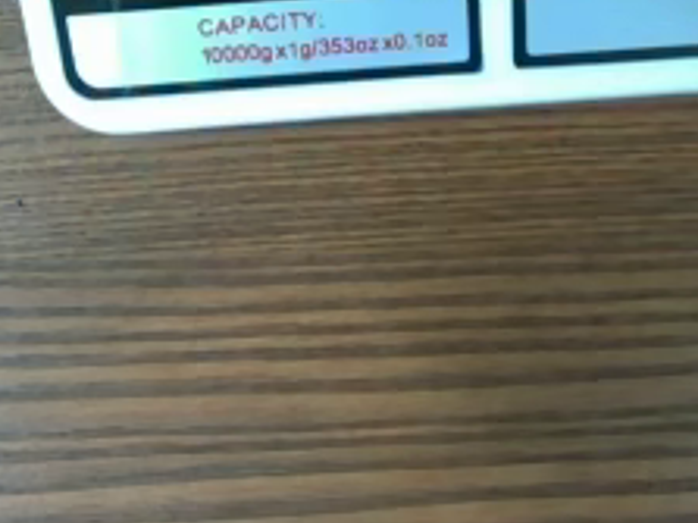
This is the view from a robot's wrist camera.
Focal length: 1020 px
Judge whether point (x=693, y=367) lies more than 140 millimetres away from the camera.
Yep

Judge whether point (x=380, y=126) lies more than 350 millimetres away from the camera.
Nope

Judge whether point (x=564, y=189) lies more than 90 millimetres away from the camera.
Yep

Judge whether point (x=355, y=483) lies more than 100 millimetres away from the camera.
Yep

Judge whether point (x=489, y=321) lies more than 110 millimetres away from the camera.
Yep

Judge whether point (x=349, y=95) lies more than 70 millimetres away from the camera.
Yep

